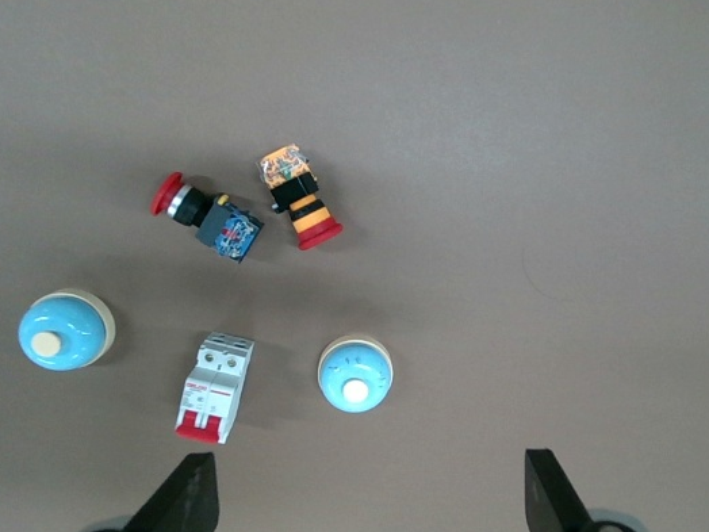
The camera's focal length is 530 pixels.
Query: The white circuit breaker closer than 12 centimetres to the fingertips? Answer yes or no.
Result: No
